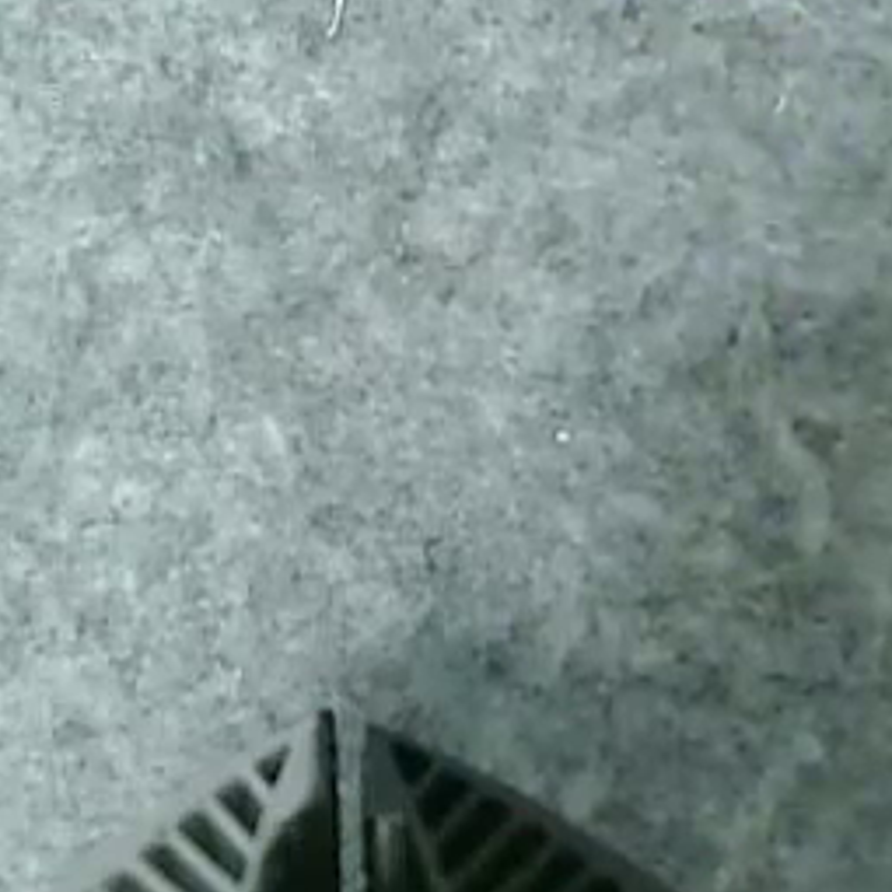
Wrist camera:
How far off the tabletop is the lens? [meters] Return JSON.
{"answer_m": 0.155}
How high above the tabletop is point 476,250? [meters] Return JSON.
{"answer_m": 0.000}
